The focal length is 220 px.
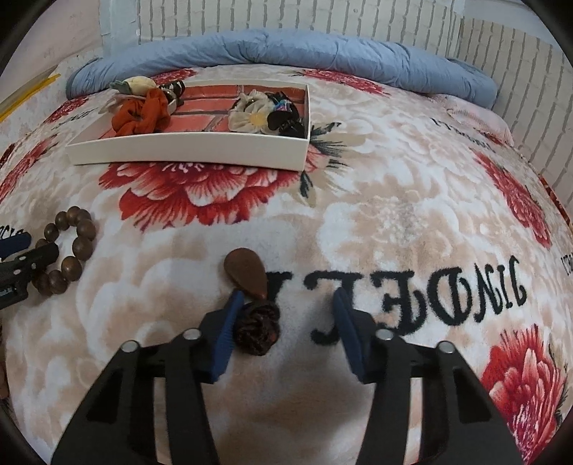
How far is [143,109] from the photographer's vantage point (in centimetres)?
19.5

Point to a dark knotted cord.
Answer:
(255, 327)

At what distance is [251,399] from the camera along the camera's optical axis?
0.281 feet

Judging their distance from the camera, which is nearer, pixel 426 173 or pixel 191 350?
pixel 191 350

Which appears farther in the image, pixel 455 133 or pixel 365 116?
pixel 455 133

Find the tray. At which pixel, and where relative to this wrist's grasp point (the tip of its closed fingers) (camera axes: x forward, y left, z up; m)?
(186,150), offset (0.057, 0.099, 0.118)

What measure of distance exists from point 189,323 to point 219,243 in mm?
59

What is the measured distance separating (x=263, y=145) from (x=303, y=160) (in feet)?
0.127

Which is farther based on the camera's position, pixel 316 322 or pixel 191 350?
pixel 316 322

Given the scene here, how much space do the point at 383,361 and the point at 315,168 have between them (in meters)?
0.189

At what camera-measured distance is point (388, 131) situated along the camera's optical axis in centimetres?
28.7

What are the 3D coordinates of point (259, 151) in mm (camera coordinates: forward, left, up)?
(187, 26, 74)

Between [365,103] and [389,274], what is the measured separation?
36.1cm

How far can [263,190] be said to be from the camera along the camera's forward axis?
0.610 ft

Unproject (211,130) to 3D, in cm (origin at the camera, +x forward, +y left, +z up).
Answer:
(24.2, 9.4, 13.0)

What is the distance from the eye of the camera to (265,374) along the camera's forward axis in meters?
0.096

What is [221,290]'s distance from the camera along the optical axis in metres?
0.126

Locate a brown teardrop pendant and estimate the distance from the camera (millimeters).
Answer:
[247, 272], 131 millimeters

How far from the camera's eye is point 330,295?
12.9 centimetres

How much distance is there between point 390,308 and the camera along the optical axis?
0.409 feet
